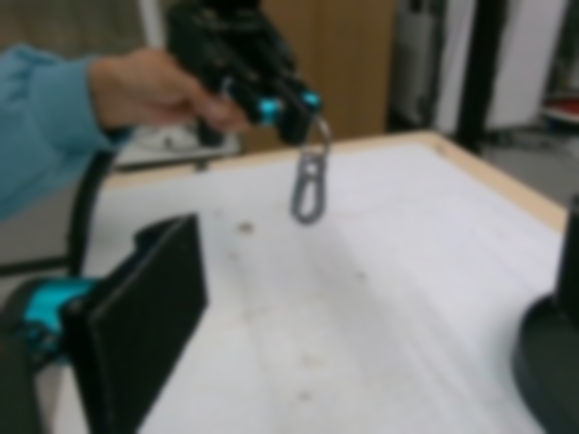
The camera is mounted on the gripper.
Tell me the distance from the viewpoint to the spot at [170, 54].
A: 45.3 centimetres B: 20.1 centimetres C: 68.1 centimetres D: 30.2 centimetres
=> D
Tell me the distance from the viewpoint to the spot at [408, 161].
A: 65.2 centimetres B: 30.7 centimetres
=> A
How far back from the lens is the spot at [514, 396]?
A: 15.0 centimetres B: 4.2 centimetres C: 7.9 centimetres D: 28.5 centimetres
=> D
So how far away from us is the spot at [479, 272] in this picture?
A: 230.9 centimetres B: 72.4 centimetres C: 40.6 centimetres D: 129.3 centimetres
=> C
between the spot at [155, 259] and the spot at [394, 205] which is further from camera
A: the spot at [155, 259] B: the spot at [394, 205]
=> B
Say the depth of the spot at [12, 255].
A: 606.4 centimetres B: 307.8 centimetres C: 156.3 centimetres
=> C
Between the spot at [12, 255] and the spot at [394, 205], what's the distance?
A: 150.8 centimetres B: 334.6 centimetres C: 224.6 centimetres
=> A
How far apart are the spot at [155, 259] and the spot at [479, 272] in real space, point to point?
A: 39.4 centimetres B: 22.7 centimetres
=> A
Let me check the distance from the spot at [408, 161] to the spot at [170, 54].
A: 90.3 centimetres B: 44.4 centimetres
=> B
